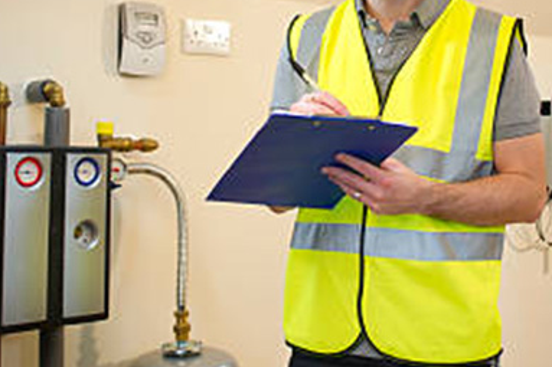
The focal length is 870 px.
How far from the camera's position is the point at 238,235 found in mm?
2664

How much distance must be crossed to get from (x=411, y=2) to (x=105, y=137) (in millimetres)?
946

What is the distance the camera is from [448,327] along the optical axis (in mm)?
1483

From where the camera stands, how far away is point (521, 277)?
3739mm

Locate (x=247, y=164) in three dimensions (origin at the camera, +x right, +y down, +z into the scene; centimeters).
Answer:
(-4, -3, 131)

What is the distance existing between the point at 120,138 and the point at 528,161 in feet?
3.75

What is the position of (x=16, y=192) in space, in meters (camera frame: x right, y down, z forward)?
(-0.56, 0.01, 1.97)

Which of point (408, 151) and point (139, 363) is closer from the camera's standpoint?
point (408, 151)

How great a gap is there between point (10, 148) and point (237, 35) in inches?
34.6

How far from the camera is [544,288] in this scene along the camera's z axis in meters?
3.88

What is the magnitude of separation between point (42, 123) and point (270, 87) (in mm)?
751

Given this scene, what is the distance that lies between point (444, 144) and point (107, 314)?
3.34ft

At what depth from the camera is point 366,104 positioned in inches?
61.5

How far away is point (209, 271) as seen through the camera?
2600mm

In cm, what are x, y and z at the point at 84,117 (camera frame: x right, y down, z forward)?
(-49, -17, 228)

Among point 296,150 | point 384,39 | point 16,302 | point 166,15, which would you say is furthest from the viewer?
point 166,15

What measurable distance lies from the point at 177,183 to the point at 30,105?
0.44m

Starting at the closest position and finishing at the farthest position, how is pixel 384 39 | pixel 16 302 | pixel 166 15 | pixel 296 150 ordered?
pixel 296 150 < pixel 384 39 < pixel 16 302 < pixel 166 15

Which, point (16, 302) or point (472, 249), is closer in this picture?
point (472, 249)

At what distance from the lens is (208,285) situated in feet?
8.54

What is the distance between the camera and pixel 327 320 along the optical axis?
1.55m

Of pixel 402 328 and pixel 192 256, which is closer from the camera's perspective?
pixel 402 328

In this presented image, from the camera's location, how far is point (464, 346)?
1.49 m
